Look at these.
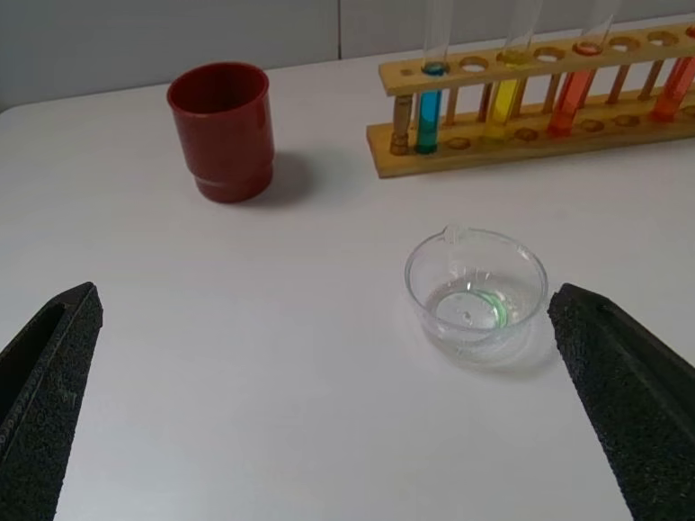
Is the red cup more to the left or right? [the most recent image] left
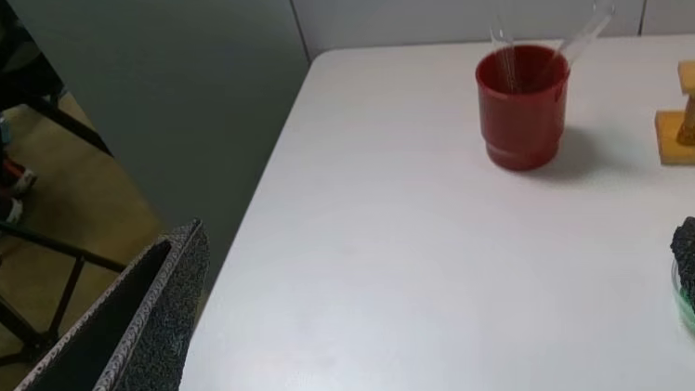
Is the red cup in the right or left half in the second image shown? right
